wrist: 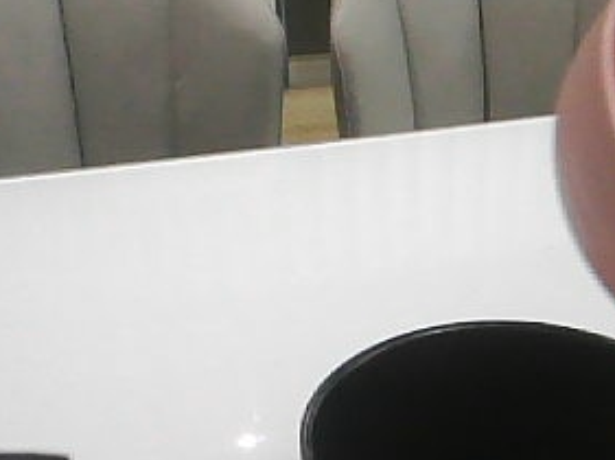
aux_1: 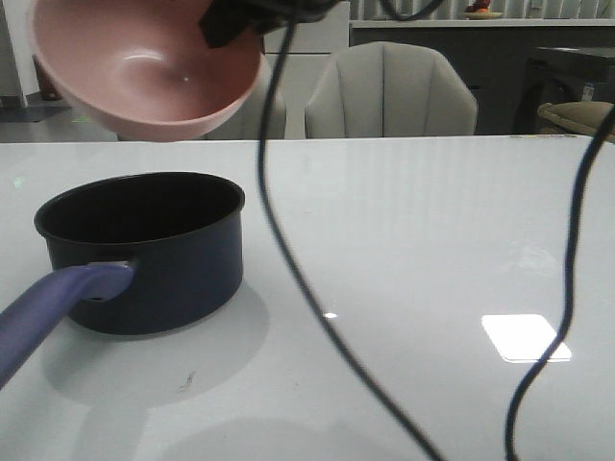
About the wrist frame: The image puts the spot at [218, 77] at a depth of 1242 mm.
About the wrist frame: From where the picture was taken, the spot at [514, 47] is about 1352 mm away.
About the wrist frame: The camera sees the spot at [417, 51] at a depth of 1314 mm.
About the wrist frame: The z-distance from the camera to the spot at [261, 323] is 657 mm.
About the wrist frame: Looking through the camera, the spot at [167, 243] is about 757 mm away.
